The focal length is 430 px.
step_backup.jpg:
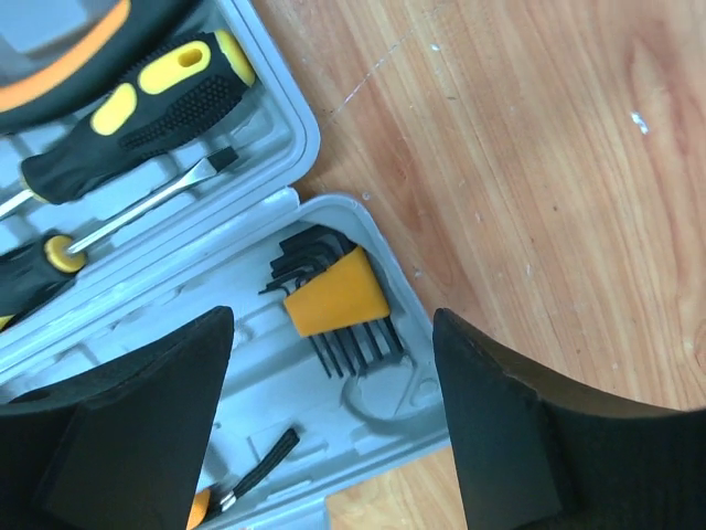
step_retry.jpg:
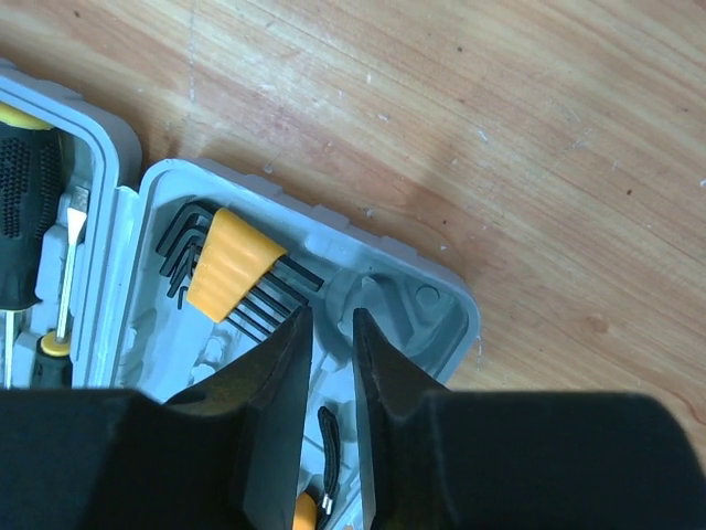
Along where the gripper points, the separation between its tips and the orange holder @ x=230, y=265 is 14 mm.
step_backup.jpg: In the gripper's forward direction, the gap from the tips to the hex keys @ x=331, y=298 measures 14 mm.
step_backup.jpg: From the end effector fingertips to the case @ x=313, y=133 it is 62 mm.
